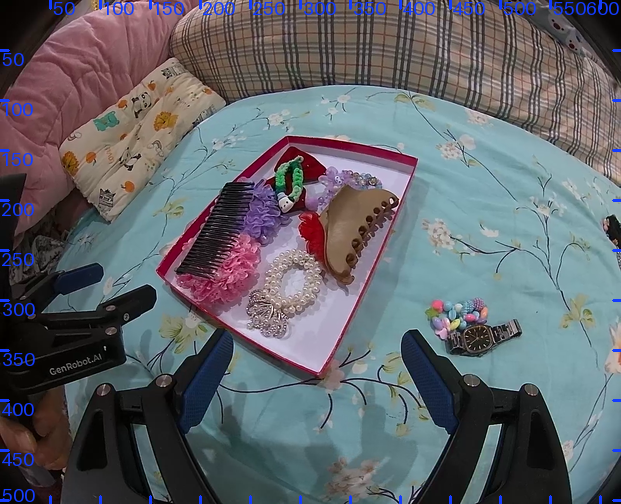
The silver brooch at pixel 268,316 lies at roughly 8.1 inches from the camera.
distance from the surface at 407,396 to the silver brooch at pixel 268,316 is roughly 5.2 inches
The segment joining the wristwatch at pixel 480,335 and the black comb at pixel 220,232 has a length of 10.6 inches.
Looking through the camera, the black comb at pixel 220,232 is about 9.1 inches away.
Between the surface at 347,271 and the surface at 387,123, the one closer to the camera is the surface at 347,271.
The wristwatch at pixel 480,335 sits 6.9 inches from the camera.
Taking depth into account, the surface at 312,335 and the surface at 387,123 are 14.0 inches apart.
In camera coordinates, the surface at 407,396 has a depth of 6.1 inches.
